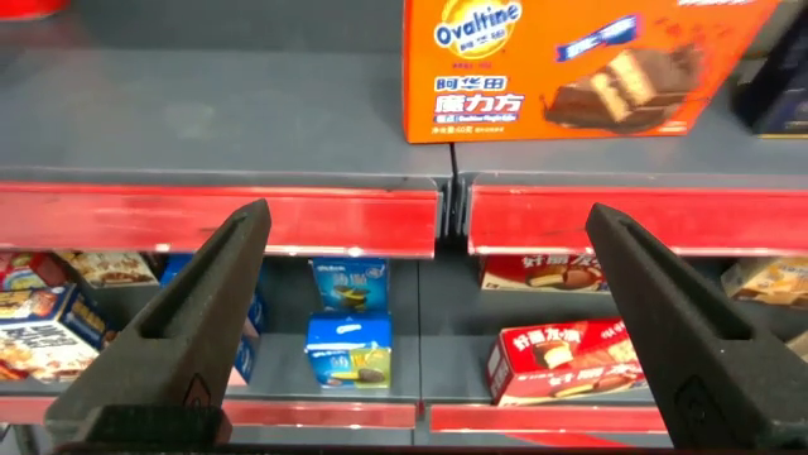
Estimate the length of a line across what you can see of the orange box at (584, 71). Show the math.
Physical size ≈ 17.9 cm
Endpoints: (403, 71), (730, 71)
Size in pixels = 730 - 403 = 327 px
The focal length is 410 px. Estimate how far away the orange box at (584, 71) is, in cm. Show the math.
Distance from the camera = focal length × physical size / size in pixels = 410 × 17.9 / 327 = 22.4 cm
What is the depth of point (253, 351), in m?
0.57
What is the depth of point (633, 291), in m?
0.10
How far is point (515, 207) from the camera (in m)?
0.23
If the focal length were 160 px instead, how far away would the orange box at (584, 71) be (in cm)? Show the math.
Distance from the camera = focal length × physical size / size in pixels = 160 × 17.9 / 327 = 8.8 cm
